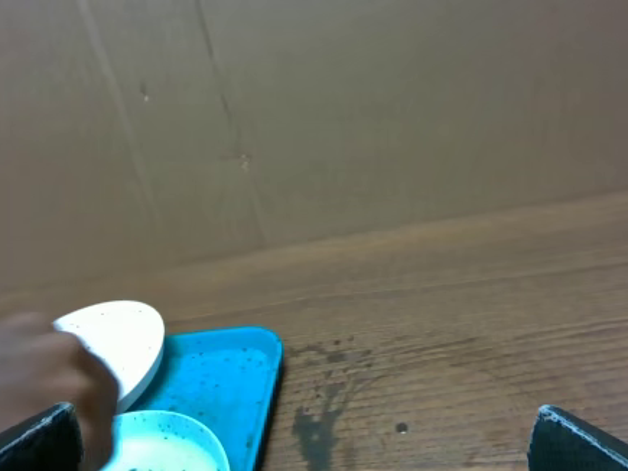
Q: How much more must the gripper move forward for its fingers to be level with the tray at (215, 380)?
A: It's 25.5 cm.
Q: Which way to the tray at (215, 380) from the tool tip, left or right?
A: The tray at (215, 380)? left.
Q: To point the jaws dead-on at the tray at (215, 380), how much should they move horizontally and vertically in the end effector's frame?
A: It's 7.8 cm left and 19.6 cm down.
